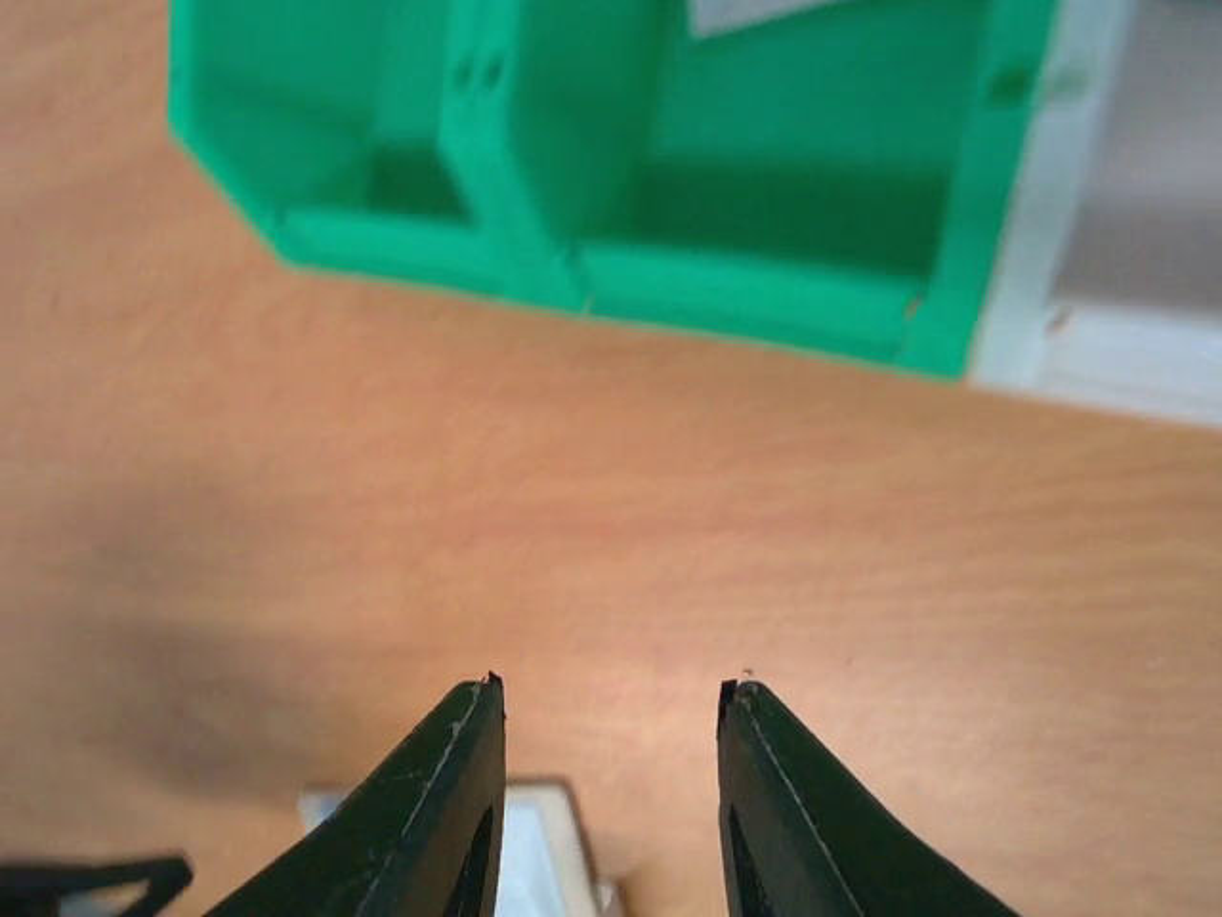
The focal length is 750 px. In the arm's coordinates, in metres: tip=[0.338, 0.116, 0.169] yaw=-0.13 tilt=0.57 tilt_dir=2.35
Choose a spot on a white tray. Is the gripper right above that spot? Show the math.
White tray: at (1127, 287)
Going straight down, the gripper lands at: (841, 512)
Error right in the image ≈ 0.070 m
Error up in the image ≈ 0.066 m
Image right, in the arm's axes = (cos(yaw), sin(yaw)) = (cos(-0.13), sin(-0.13)) = (0.992, -0.130)
Image up, in the arm's axes = (-sin(yaw), cos(yaw)) = (0.130, 0.992)
Move = error right * image right + error up * image up = 0.070 * (0.992, -0.130) + 0.066 * (0.130, 0.992) = (0.078, 0.056) m
Goal = tip + move = (0.338, 0.116) + (0.078, 0.056) = (0.416, 0.172) m
Distance to move = sqrt(0.078^2 + 0.056^2) = 0.096 m
Lined up (within 0.02 m)? 0.096 >= 0.02, so no
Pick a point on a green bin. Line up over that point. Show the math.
Green bin: at (631, 172)
Going straight down, the gripper lands at: (841, 512)
Error right in the image ≈ -0.064 m
Error up in the image ≈ 0.107 m
Image right, in the arm's axes = (cos(yaw), sin(yaw)) = (cos(-0.13), sin(-0.13)) = (0.992, -0.130)
Image up, in the arm's axes = (-sin(yaw), cos(yaw)) = (0.130, 0.992)
Move = error right * image right + error up * image up = -0.064 * (0.992, -0.130) + 0.107 * (0.130, 0.992) = (-0.050, 0.114) m
Goal = tip + move = (0.338, 0.116) + (-0.050, 0.114) = (0.288, 0.230) m
Distance to move = sqrt((-0.050)^2 + 0.114^2) = 0.124 m
Lined up to begin with (within 0.02 m)? 0.124 >= 0.02, so no
